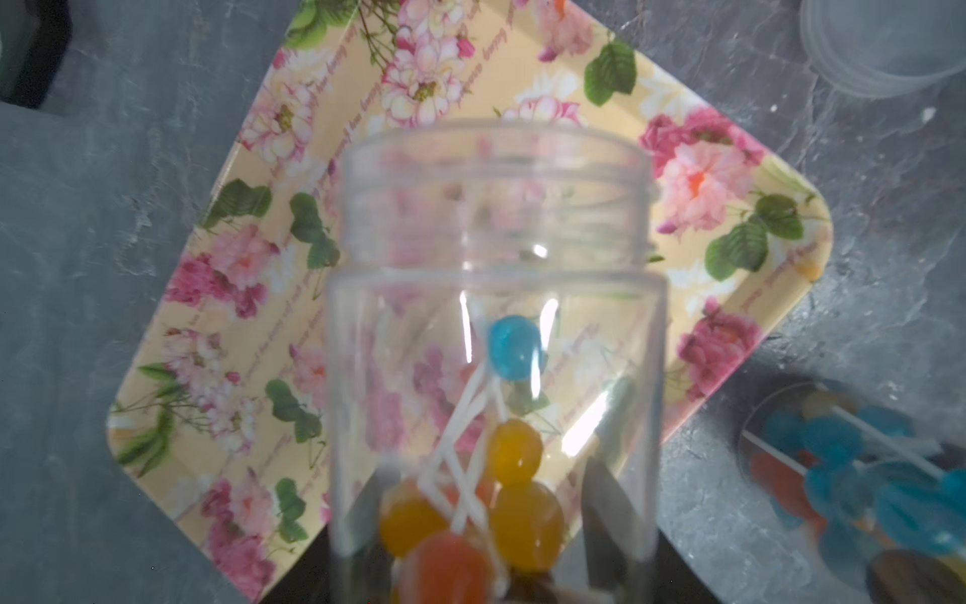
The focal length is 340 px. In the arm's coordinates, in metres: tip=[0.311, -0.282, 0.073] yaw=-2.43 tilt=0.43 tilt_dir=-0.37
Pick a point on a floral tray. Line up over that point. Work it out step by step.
Floral tray: at (209, 292)
Going straight down, the gripper lands at: (515, 397)
Error right in the picture ≈ -0.160 m
Error up in the picture ≈ 0.043 m
Picture right, in the arm's axes = (cos(yaw), sin(yaw)) = (cos(-2.43), sin(-2.43)) = (-0.757, -0.653)
Picture up, in the arm's axes = (-sin(yaw), cos(yaw)) = (0.653, -0.757)
Move = error right × picture right + error up × picture up = -0.160 × (-0.757, -0.653) + 0.043 × (0.653, -0.757) = (0.149, 0.072) m
Goal = tip + move = (0.311, -0.282) + (0.149, 0.072) = (0.460, -0.210) m
Distance to move = √(0.149² + 0.072²) = 0.165 m
Lined up to begin with (within 0.02 m)? 0.165 ≥ 0.02, so no
